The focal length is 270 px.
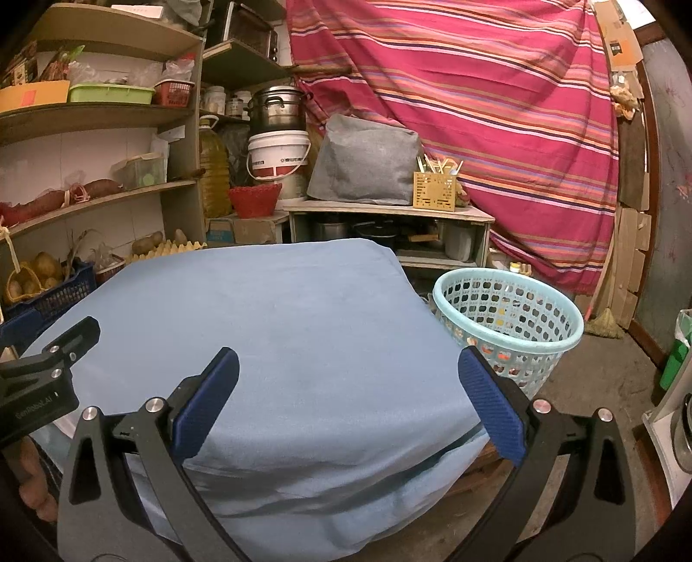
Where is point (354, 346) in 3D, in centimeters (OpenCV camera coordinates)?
(1.0, 8.0, 29.3)

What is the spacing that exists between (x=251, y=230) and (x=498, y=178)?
1112 mm

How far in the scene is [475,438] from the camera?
0.644ft

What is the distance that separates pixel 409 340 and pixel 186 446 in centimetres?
27.1

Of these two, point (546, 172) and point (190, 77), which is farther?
point (546, 172)

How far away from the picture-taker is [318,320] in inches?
13.69

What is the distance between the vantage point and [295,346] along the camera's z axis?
29.7cm

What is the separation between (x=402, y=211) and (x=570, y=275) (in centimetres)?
113.7

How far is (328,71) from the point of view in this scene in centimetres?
110.7

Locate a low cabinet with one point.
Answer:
(389,216)

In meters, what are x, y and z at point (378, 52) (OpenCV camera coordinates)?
(0.159, -1.086, 0.957)

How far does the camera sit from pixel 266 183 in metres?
1.142

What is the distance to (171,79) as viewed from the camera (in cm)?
60.5

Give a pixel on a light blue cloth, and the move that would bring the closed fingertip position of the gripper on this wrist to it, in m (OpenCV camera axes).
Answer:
[268,329], offset (-0.100, 0.033, 0.201)

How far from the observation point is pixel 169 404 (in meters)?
0.065

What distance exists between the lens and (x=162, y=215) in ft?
3.286

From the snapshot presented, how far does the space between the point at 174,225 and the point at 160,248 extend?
0.456 ft

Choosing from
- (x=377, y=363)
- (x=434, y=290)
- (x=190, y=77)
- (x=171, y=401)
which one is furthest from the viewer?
(x=190, y=77)

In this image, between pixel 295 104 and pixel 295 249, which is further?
pixel 295 104

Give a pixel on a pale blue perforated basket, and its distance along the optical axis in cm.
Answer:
(505, 324), 46.0 cm
